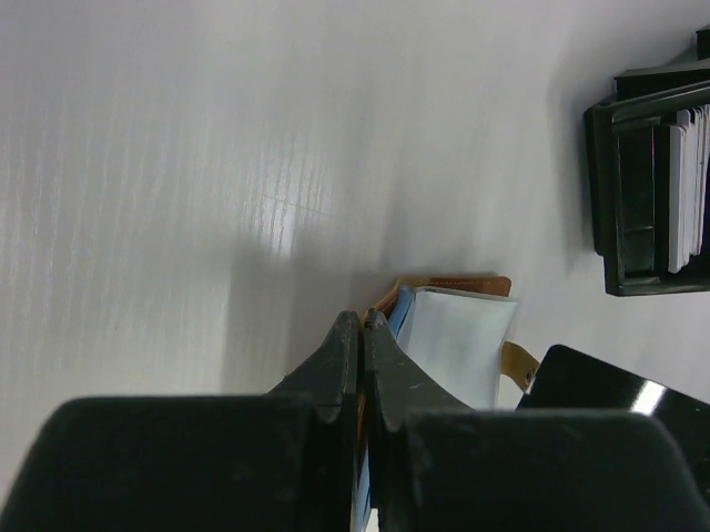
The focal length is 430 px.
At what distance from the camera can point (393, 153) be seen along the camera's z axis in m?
0.194

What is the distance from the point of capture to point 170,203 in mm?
152

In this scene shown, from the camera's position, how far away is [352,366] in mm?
95

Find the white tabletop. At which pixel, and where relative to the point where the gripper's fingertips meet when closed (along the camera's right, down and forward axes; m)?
(222, 167), offset (-0.051, -0.055, 0.008)

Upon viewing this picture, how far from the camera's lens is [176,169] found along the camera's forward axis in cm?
15.0

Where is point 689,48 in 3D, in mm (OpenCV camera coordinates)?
(225, -150, 293)

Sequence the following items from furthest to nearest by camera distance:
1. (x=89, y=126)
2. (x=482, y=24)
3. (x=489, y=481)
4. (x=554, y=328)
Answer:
(x=554, y=328) → (x=482, y=24) → (x=89, y=126) → (x=489, y=481)

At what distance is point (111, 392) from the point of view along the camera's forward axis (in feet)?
0.518

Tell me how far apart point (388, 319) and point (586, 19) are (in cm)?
19.7

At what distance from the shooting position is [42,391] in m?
0.146

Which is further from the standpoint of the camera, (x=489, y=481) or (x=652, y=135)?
(x=652, y=135)

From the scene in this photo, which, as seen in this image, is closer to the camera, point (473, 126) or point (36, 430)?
point (36, 430)

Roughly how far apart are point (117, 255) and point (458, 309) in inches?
6.10

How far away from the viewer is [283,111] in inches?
6.45

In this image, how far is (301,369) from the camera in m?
0.093

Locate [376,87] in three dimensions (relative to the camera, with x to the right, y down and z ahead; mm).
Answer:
(7, -75, 181)

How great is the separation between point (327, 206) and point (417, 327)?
7.9 centimetres

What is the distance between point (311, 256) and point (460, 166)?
0.090 metres
